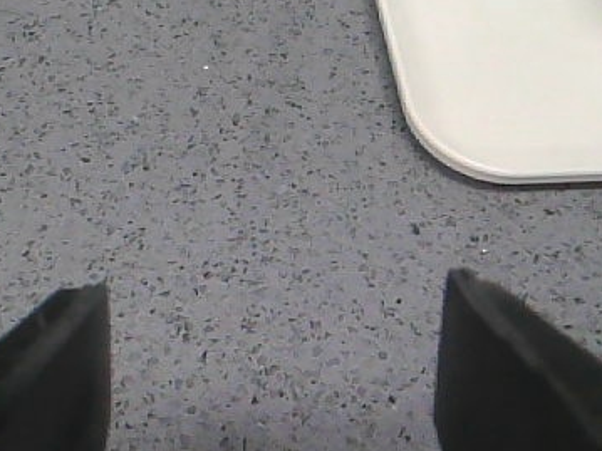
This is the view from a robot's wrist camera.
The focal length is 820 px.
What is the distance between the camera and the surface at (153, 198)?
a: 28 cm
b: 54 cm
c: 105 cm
a
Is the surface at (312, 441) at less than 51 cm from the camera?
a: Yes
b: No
a
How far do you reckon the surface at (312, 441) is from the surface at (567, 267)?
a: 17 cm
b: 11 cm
b
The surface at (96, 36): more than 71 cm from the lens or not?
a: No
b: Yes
a
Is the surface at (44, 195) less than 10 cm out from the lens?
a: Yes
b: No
b
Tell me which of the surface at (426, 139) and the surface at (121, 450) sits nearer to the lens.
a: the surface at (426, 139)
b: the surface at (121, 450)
b
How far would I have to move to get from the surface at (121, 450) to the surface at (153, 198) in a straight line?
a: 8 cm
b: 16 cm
a
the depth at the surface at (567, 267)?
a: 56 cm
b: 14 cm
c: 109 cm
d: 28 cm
d
